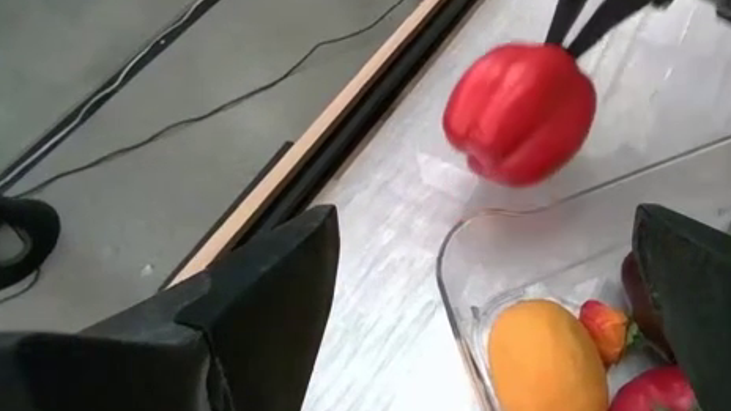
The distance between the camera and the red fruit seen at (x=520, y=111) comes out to 0.28 meters.
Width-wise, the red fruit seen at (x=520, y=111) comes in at 0.08 meters.
